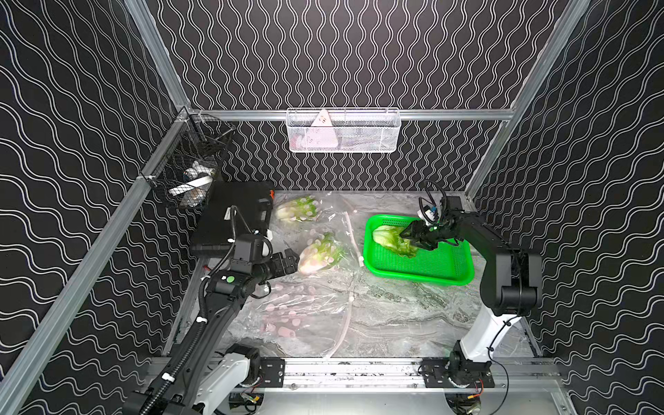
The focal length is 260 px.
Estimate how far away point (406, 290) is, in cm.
92.8
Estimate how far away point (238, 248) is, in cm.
58.4
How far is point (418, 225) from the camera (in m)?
0.867
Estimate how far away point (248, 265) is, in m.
0.583
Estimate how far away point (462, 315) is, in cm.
87.1
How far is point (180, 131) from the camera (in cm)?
87.4
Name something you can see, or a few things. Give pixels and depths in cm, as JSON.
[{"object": "white items in black basket", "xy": [194, 187], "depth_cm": 73.7}, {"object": "pink triangular card", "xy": [315, 138], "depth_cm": 89.3}]
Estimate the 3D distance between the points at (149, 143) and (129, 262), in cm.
35.1
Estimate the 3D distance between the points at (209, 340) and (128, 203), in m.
0.445
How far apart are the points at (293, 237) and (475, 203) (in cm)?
88.5
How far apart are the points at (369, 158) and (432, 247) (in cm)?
48.2
